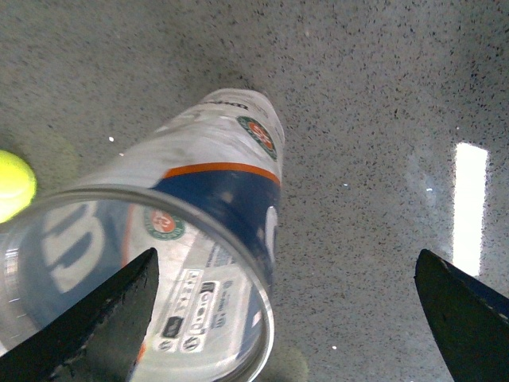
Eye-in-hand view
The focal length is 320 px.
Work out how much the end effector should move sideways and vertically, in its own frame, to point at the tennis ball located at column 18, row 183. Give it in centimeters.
21.4 centimeters left, 5.8 centimeters down
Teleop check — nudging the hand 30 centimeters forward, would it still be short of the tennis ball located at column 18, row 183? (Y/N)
N
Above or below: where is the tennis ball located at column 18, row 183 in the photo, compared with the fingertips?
above
